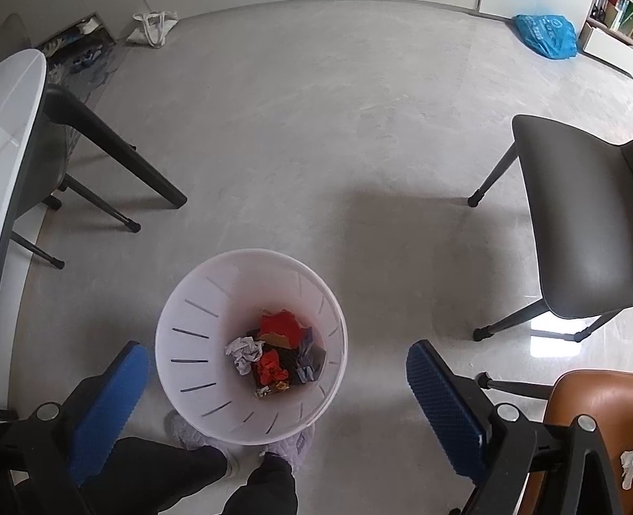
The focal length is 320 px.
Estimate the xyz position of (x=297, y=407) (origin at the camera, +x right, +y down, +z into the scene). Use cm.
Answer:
(-2.3, 22.2, 44.6)

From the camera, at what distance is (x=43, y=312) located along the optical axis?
991 mm

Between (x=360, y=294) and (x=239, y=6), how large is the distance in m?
1.761

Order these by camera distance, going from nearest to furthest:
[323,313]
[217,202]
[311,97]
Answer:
[323,313] → [217,202] → [311,97]

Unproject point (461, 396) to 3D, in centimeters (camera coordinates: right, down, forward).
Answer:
(4.2, 3.9, 8.0)

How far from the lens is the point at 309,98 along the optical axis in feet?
3.864

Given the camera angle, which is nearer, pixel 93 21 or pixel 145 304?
pixel 145 304

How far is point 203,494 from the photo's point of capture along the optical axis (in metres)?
0.752

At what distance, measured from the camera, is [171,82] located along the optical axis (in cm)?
132.3

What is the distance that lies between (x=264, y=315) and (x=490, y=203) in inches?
32.73

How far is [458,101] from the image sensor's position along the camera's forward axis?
112.4 centimetres

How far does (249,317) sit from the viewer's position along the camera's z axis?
58.5 centimetres

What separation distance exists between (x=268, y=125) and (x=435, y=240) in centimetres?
72.9

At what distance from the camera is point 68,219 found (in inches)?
44.31

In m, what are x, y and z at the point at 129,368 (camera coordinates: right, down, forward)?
(-0.062, 0.038, 0.091)

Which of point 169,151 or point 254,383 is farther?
point 169,151

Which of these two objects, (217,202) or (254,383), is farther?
(217,202)

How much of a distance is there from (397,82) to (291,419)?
1.272 metres

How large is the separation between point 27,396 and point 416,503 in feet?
5.014

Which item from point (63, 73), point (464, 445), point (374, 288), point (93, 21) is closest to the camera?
point (464, 445)

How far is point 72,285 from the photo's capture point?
101.4 centimetres

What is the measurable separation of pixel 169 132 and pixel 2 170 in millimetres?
1069

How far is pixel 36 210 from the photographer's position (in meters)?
1.108
